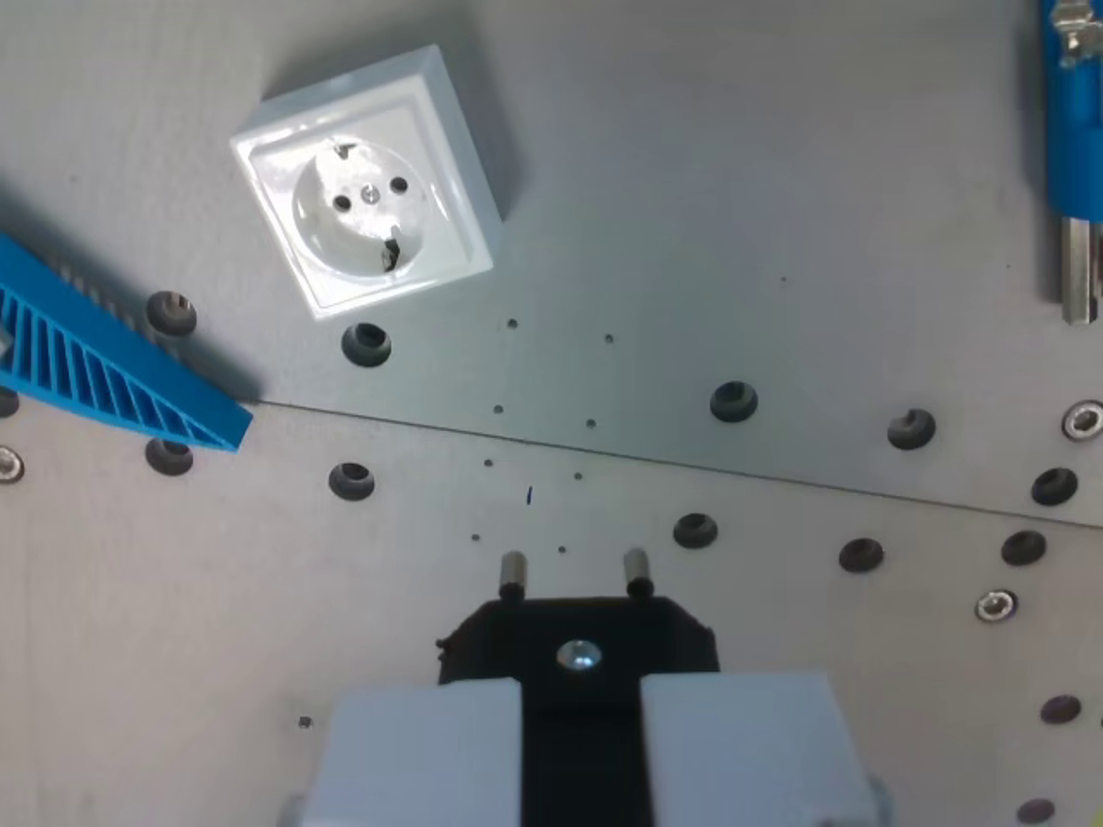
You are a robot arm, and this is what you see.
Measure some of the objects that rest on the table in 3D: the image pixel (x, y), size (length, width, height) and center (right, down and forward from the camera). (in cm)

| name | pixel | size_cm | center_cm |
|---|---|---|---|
| white power socket | [371, 183] | [6.1, 6.1, 5.1] | [-5.4, -7.5, 33.1] |

